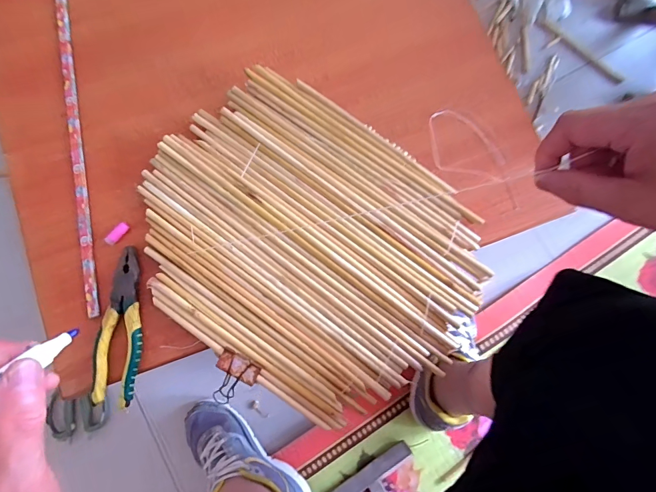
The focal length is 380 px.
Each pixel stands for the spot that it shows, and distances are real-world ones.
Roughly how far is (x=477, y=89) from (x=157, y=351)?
21.76 inches

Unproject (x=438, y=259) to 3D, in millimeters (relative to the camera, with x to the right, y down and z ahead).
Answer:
(136, 16, 482)

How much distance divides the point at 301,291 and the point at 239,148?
0.20 meters

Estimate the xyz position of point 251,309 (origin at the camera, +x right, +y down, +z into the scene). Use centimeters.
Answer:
(-9.4, 7.6, 45.8)

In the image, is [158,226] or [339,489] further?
[339,489]

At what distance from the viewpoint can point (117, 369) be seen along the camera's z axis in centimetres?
45.7

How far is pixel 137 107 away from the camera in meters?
0.52

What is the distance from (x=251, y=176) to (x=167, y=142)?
0.384ft

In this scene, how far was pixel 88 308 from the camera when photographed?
461mm

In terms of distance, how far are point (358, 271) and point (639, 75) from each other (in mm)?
882

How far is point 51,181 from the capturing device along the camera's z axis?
483 millimetres

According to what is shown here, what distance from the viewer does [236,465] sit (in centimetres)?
56.4

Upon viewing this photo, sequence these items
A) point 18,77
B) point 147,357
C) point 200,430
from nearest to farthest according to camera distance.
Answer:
point 147,357 < point 18,77 < point 200,430

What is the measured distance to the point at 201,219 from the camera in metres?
0.47

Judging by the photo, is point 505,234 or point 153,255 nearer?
point 153,255

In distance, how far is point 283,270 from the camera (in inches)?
18.55

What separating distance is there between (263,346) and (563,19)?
904 millimetres

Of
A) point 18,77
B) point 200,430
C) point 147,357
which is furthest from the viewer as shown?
point 200,430

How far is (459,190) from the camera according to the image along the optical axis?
53.0 centimetres

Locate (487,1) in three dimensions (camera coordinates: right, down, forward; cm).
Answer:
(34.1, -52.9, 84.0)

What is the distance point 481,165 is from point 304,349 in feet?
1.12

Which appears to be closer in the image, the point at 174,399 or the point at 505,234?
the point at 505,234

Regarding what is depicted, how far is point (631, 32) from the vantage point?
0.87 meters
